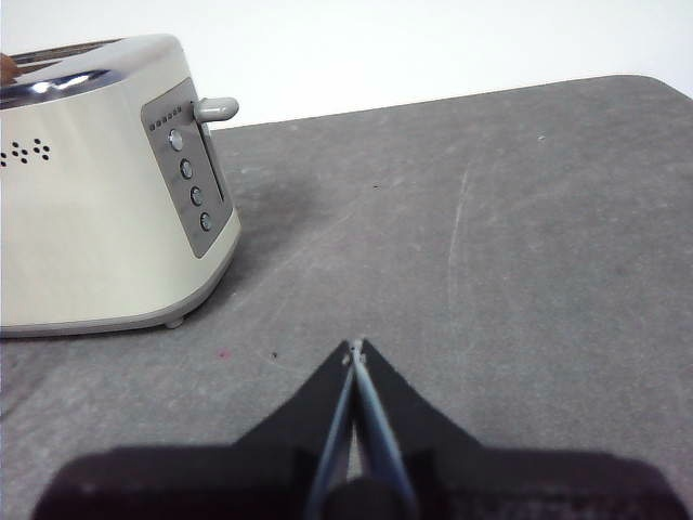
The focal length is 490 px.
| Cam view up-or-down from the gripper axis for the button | up |
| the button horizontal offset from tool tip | left 12cm |
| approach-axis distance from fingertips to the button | 24cm |
